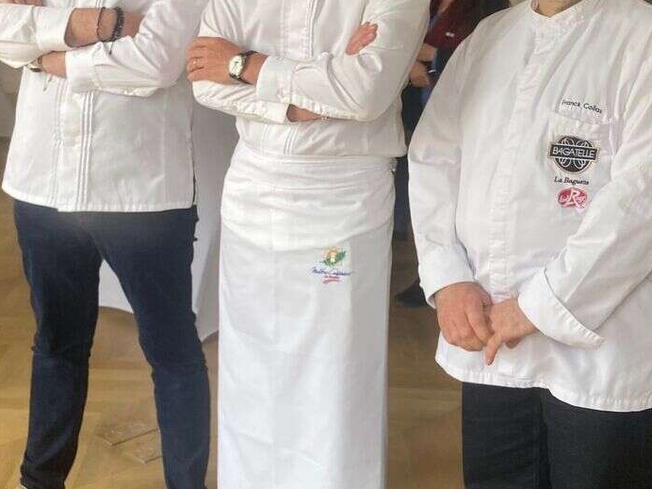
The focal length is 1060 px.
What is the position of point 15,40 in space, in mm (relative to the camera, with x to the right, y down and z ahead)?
(-657, -430, 2219)

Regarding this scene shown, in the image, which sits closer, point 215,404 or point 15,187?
point 15,187

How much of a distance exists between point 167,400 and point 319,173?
2.46ft

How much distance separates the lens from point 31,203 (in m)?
2.36

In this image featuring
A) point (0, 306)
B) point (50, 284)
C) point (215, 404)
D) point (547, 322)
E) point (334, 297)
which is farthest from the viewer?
point (0, 306)

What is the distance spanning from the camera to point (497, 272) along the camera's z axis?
183 cm

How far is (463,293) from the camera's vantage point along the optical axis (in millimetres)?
1829

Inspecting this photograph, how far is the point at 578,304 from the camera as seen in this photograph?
5.53 ft

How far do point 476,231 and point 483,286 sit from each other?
0.32ft

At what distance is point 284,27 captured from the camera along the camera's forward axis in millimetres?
2042

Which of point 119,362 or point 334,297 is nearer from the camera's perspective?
point 334,297

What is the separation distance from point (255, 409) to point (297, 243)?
0.38 m

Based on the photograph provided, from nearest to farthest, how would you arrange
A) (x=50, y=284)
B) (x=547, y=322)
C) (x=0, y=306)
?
(x=547, y=322), (x=50, y=284), (x=0, y=306)

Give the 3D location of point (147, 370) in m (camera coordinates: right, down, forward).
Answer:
(-0.64, 0.45, 3.78)

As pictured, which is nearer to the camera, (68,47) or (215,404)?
(68,47)

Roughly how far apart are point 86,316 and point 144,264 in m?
0.26

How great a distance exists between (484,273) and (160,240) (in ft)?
2.67

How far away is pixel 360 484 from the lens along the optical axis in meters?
2.12

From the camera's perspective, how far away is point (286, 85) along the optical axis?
75.6 inches

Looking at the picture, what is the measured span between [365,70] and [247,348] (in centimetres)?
65

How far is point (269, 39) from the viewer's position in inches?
81.1

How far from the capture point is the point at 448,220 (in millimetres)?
1922

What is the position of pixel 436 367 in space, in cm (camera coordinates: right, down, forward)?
(42, 47, 407)
